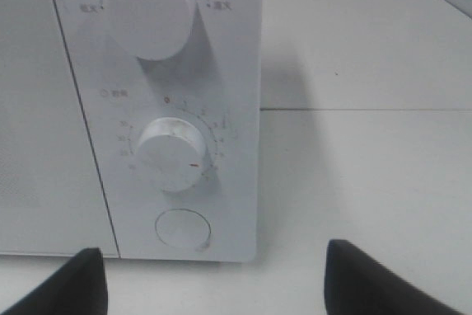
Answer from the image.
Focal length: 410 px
- which one closer to gripper, the timer knob or the button? Format: JSON
- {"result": "timer knob"}
